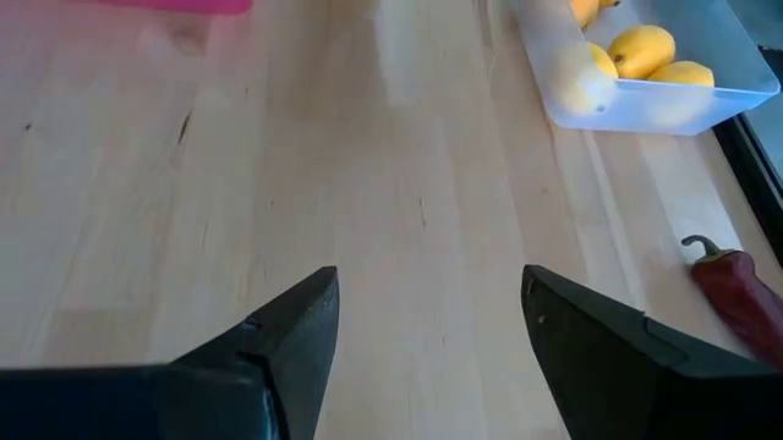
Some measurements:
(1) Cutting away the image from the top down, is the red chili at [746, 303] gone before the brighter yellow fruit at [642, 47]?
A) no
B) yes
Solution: A)
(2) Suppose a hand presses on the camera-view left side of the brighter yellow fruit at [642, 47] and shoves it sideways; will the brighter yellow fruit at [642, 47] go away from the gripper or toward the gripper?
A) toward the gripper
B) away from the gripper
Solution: B)
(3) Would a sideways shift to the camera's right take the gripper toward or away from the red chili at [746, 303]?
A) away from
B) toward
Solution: B)
